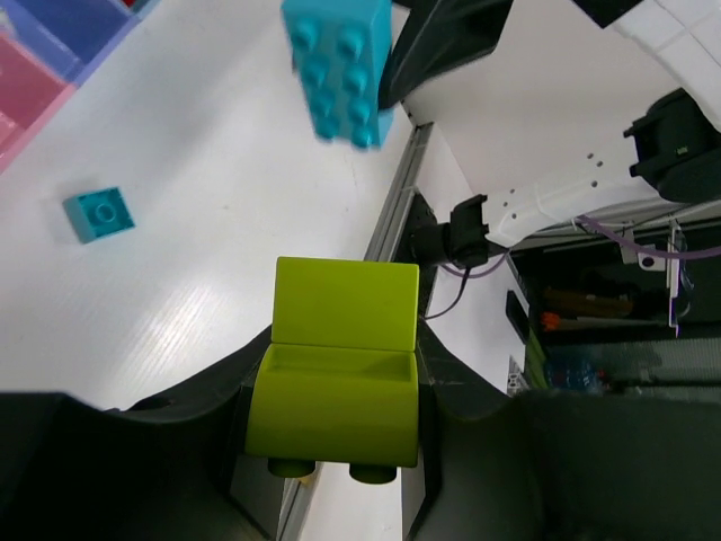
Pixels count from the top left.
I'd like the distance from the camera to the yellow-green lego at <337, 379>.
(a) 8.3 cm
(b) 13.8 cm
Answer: a
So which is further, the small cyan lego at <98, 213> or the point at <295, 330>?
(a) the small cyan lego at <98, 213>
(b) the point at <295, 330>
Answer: a
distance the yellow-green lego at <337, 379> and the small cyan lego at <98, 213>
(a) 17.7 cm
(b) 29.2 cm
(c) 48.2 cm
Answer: b
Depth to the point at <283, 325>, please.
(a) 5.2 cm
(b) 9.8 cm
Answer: b
